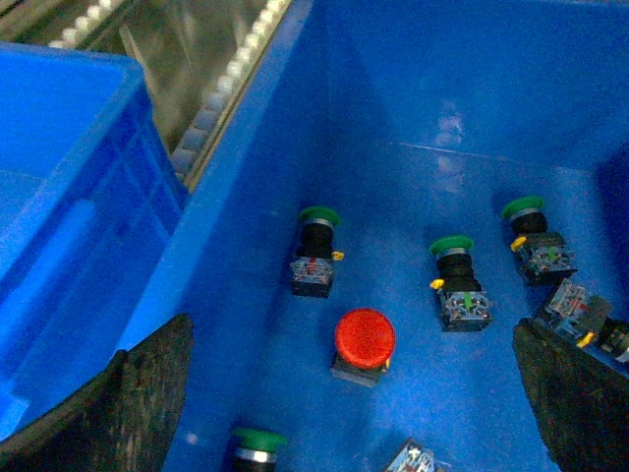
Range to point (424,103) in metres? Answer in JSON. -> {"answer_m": 0.404}
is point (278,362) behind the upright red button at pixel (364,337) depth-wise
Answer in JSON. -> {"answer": true}
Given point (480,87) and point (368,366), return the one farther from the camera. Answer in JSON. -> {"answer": "point (480,87)"}
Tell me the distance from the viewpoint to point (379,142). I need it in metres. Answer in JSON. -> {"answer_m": 0.456}
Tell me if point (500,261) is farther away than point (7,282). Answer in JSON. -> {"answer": true}
